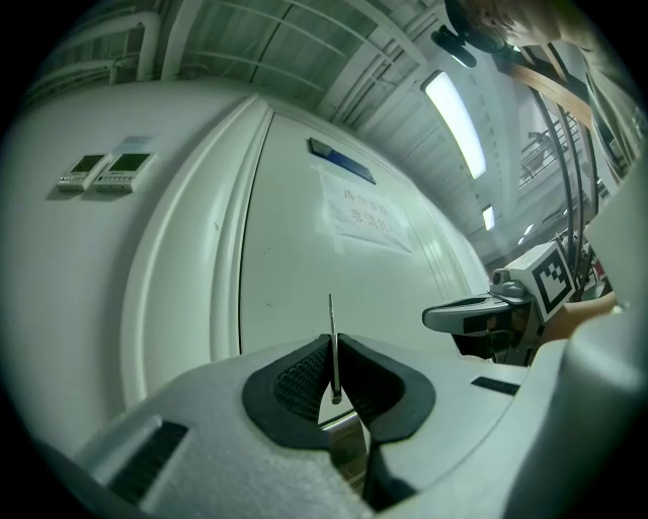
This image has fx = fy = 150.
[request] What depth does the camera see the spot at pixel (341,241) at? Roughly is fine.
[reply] About 29 cm.
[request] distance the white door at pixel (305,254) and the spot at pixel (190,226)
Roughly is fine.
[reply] About 16 cm.
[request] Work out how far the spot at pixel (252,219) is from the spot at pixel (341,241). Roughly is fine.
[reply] About 16 cm.
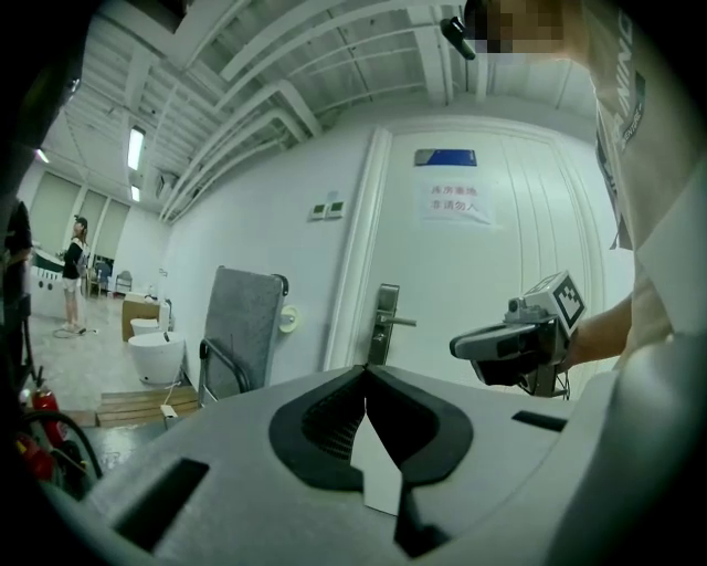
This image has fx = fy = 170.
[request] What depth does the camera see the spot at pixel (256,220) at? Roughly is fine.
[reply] About 107 cm.
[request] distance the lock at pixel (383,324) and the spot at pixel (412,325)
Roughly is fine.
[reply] About 12 cm.
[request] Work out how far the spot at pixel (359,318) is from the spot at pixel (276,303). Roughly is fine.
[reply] About 33 cm.
